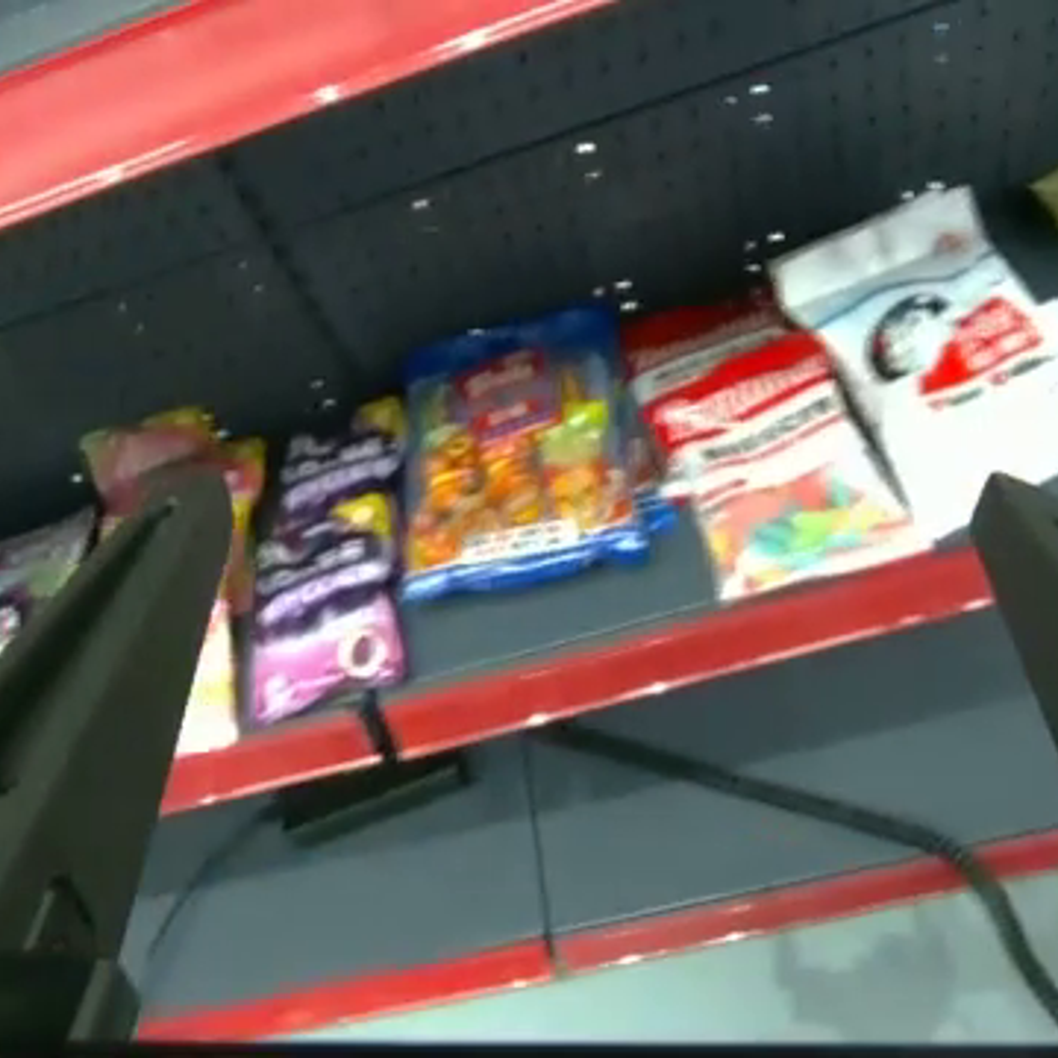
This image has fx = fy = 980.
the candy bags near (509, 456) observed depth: 65.4 cm
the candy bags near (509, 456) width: 17.0 cm
